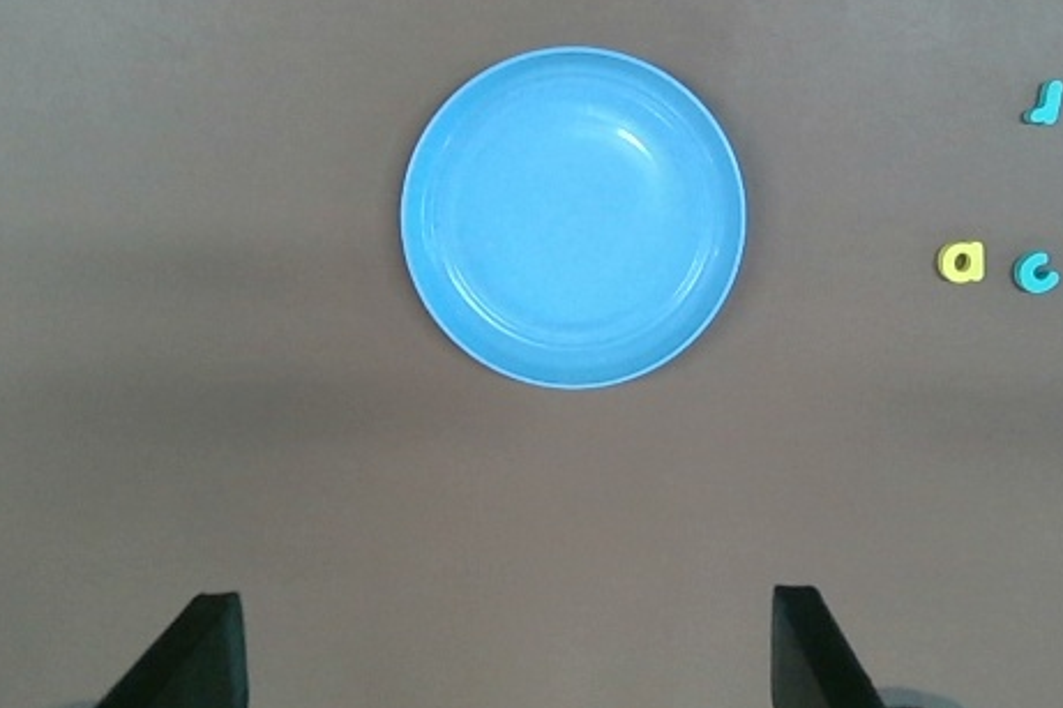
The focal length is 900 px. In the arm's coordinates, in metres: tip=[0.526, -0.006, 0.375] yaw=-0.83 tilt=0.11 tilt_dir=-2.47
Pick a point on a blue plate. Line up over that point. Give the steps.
Blue plate: pixel (573, 215)
Where the gripper would land: (557, 250)
Gap right in the image ≈ 0.010 m
Gap up in the image ≈ 0.021 m
Image right, in the arm's axes = (cos(yaw), sin(yaw)) = (cos(-0.83), sin(-0.83)) = (0.675, -0.738)
Image up, in the arm's axes = (-sin(yaw), cos(yaw)) = (0.738, 0.675)
Move = gap right × image right + gap up × image up = 0.010 × (0.675, -0.738) + 0.021 × (0.738, 0.675) = (0.022, 0.007) m
Target = tip + move = (0.526, -0.006) + (0.022, 0.007) = (0.548, 0.001) m
Distance to move = √(0.022² + 0.007²) = 0.023 m
Lined up to begin with (within 0.02 m)? 0.023 ≥ 0.02, so no
